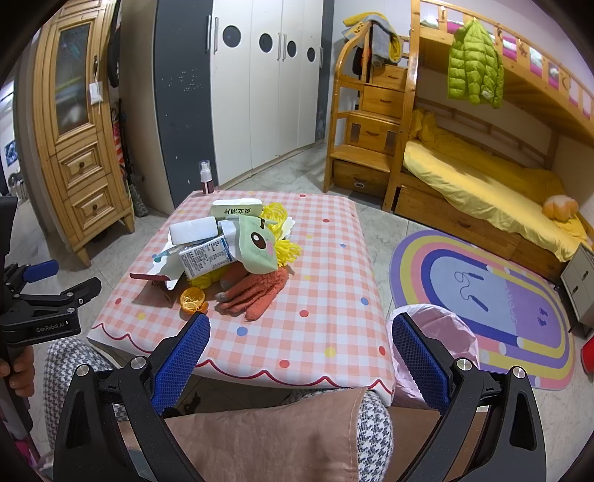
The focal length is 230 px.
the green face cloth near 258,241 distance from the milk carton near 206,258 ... 7.3 cm
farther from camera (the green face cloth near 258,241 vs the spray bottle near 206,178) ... the spray bottle
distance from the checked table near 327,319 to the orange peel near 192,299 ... 19.1 cm
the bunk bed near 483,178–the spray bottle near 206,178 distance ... 180.1 cm
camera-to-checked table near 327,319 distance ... 30.4 cm
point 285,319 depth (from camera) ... 30.2 cm
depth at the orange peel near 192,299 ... 29.2 cm
